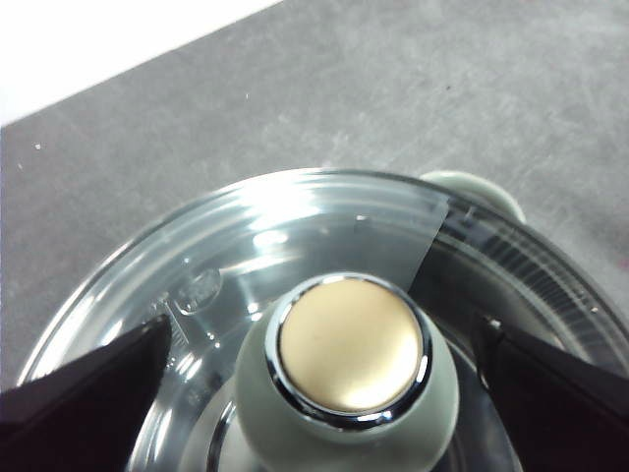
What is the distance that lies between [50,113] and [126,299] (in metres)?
0.397

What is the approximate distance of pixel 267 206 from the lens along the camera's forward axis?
0.750 feet

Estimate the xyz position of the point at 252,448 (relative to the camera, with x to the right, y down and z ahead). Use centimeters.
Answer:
(-2.1, 6.3, 13.4)

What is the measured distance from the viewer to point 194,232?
217 millimetres

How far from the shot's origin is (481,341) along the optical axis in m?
0.126

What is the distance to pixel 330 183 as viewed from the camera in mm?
233

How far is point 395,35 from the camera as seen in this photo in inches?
22.97

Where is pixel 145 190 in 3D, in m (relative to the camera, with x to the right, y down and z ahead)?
(-0.165, -0.044, 0.421)

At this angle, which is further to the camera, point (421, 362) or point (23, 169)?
point (23, 169)

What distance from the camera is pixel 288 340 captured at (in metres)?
0.126

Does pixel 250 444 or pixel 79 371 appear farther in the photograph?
pixel 250 444

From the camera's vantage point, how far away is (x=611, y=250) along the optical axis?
0.376m

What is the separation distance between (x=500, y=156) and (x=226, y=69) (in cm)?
33.1

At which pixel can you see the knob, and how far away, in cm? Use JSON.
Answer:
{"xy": [351, 367], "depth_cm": 12.1}

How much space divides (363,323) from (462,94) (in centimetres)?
44.5

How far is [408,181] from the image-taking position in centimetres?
23.4

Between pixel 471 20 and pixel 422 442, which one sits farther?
pixel 471 20

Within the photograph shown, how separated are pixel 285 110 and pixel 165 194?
6.42 inches
